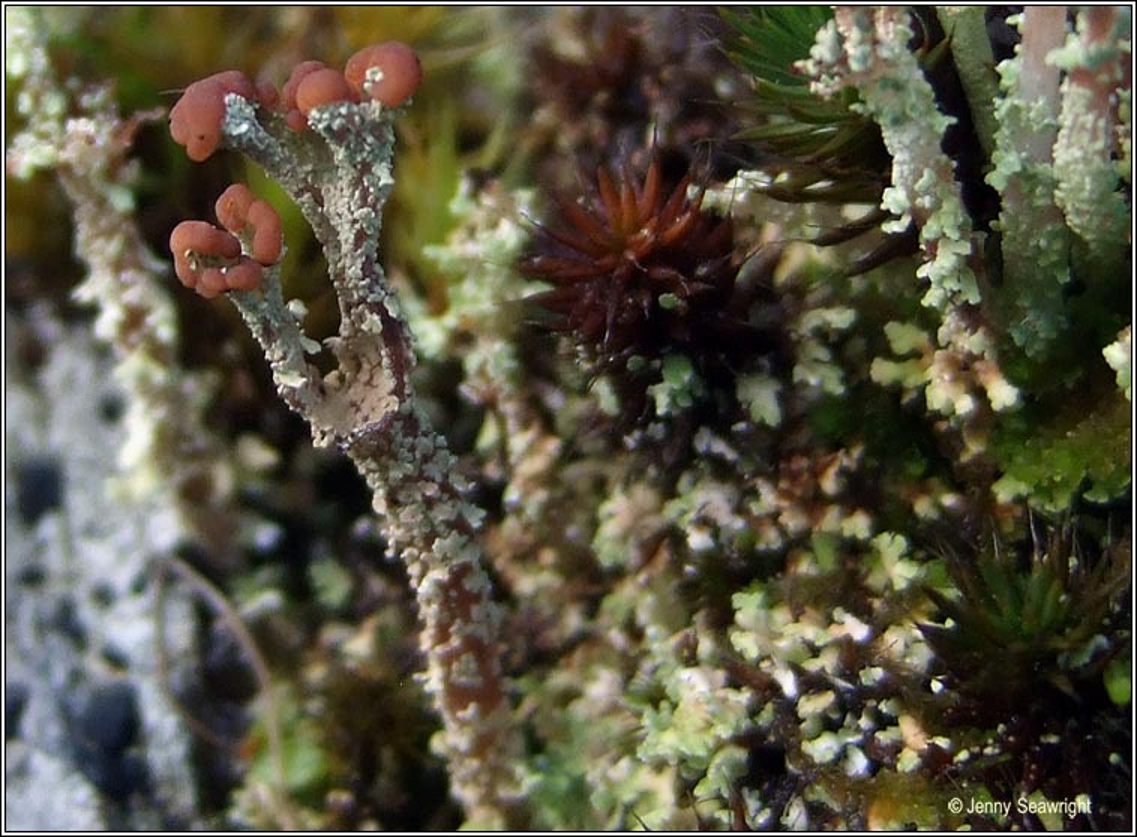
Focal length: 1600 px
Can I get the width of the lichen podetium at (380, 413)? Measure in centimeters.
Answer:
roughly 0.3 centimeters
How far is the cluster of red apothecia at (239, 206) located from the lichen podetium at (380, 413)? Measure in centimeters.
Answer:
roughly 0.7 centimeters
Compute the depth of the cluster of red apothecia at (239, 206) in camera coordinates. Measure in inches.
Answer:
roughly 1.8 inches
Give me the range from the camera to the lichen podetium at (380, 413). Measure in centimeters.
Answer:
roughly 4.7 centimeters
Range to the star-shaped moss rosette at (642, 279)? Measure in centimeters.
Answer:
roughly 5.3 centimeters
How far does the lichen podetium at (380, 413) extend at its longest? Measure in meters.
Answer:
roughly 0.023 meters
